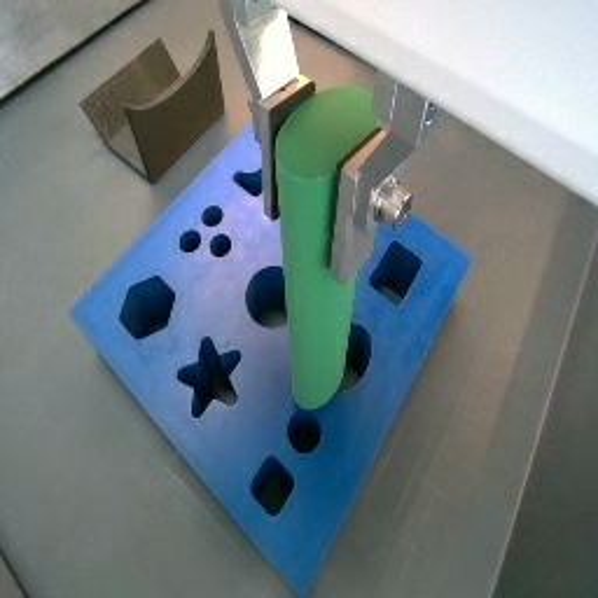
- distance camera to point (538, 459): 279 millimeters.
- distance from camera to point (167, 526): 264 millimeters.
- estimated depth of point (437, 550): 257 millimeters.
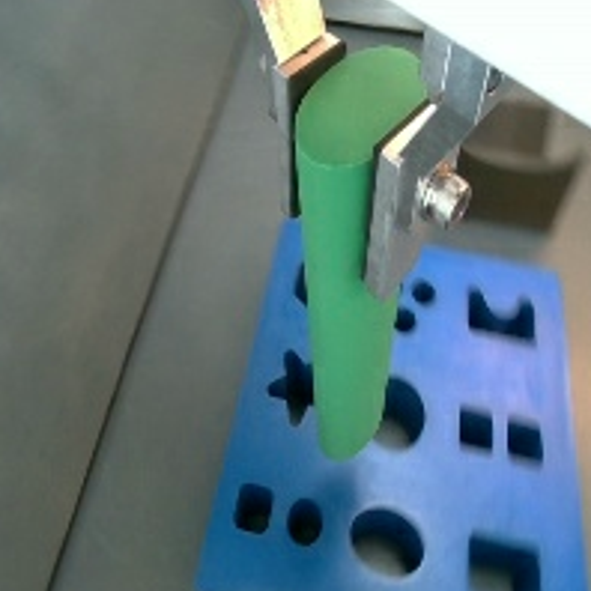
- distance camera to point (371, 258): 133 millimeters.
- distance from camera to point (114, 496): 348 millimeters.
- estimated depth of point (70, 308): 368 millimeters.
